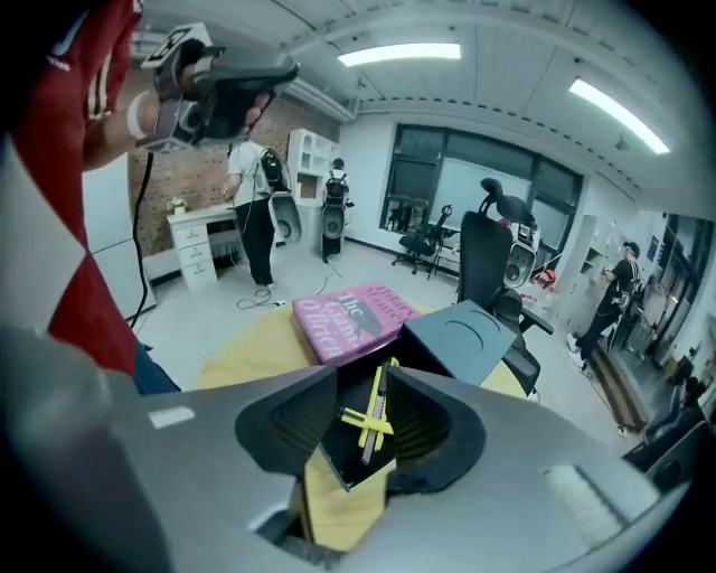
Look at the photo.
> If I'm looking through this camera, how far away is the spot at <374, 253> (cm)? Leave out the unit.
316.5
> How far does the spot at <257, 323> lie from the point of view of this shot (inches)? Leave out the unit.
11.9
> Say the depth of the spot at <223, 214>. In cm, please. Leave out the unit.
135.0
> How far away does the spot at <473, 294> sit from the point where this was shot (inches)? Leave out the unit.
26.2
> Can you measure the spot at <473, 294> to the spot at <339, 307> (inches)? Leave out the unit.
24.8
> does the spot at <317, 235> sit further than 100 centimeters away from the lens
yes
